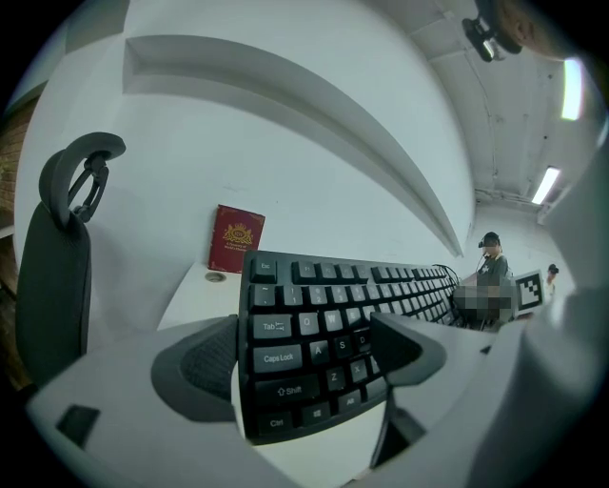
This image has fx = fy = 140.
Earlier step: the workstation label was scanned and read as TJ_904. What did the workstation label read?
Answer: The workstation label read TJ_904.
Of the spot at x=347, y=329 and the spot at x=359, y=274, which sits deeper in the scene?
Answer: the spot at x=359, y=274
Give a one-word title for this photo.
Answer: Keyboard
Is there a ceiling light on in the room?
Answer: Yes, bright ceiling lights are on at the right.
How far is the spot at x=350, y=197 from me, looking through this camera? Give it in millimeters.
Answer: 657mm
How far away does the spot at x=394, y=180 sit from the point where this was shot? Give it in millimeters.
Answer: 767mm
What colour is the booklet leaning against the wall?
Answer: The booklet is dark red with a gold emblem.
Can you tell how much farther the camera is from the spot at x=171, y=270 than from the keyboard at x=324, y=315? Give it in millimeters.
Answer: 312mm
